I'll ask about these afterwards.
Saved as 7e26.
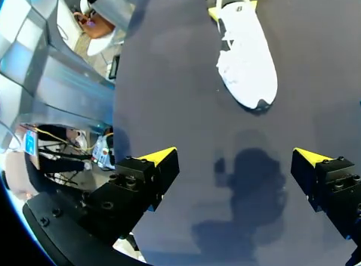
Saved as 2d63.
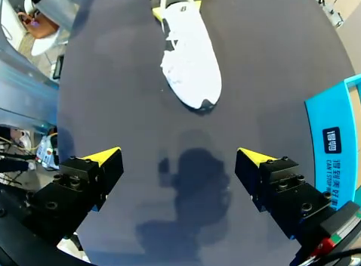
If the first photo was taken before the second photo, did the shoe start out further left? no
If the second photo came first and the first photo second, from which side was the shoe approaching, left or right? left
